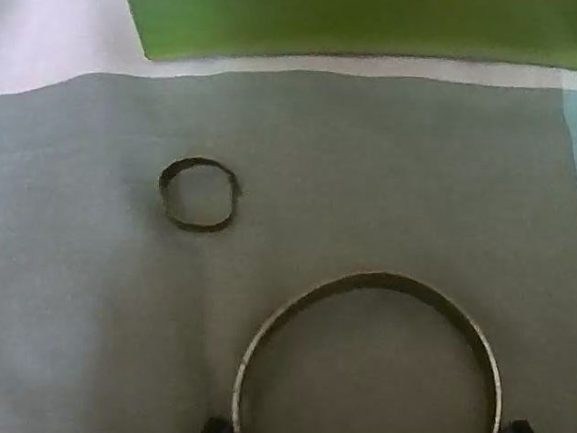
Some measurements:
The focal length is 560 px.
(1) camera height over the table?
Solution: ~4.9 inches
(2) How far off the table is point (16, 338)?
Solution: ~0.0 inches
